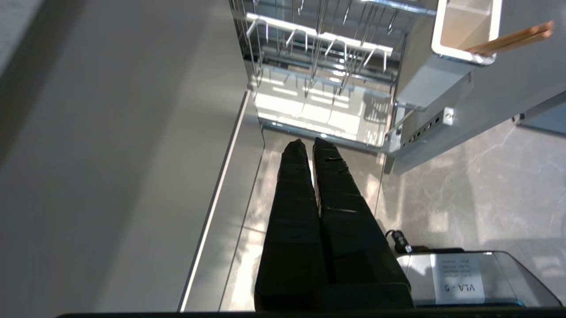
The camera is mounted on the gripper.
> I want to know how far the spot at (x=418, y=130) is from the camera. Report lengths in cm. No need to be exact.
63 cm
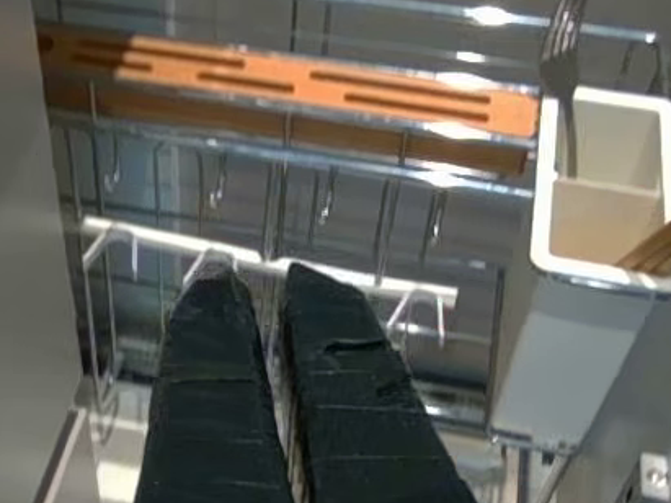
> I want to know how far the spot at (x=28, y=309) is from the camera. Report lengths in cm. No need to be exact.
53 cm
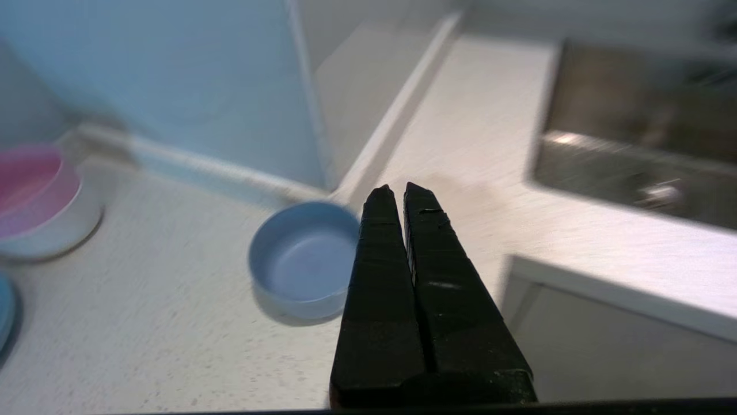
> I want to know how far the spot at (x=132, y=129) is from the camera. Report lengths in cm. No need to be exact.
55 cm
